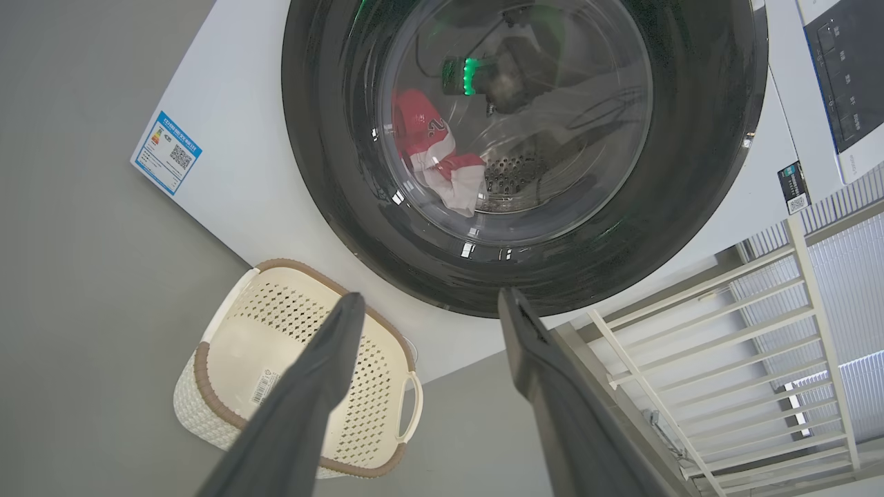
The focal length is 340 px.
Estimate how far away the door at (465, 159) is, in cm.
33.6
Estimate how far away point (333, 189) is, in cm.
37.7
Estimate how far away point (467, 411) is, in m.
0.76
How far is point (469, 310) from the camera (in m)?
0.43
